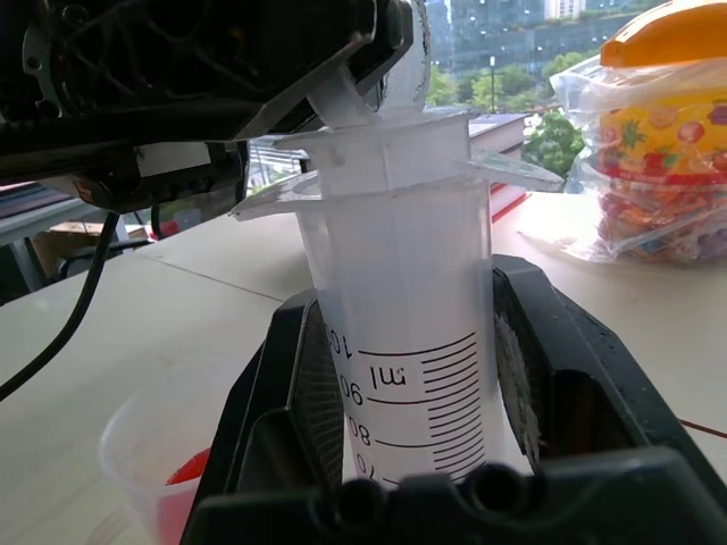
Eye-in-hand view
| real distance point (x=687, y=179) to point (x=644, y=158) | 3.6 centimetres |
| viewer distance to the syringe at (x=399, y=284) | 7.6 centimetres |
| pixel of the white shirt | not in this picture |
